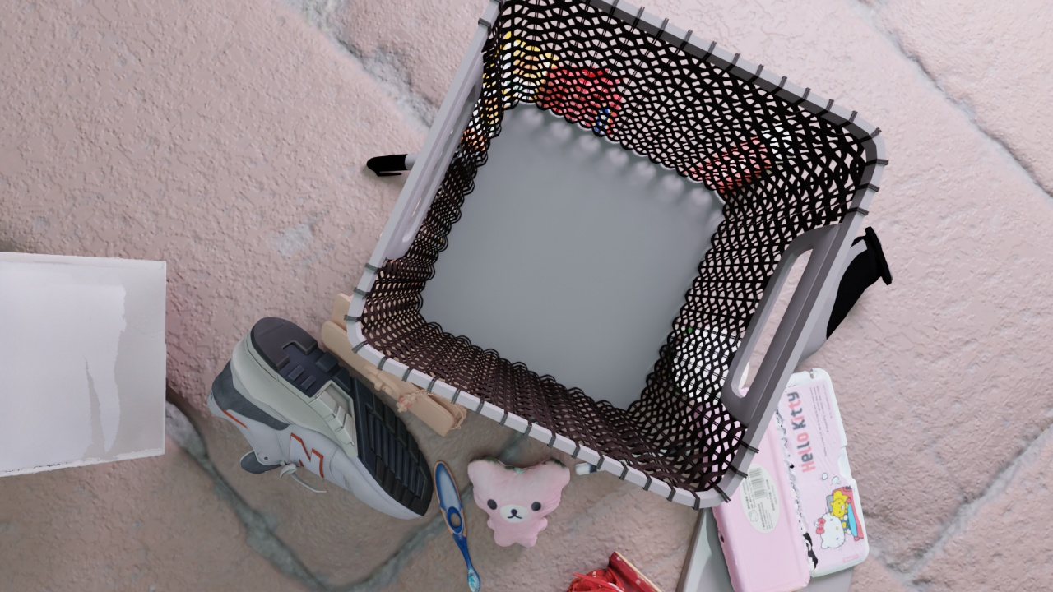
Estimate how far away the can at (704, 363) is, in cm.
70.9
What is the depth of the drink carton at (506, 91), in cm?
75.0
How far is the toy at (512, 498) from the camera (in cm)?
73.4
